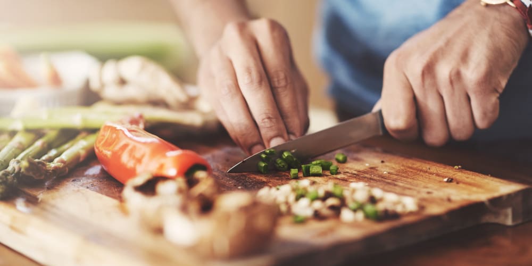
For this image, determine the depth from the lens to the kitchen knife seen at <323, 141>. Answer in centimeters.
Roughly 63.8 centimeters.

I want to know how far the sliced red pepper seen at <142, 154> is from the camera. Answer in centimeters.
About 58.0 centimeters.

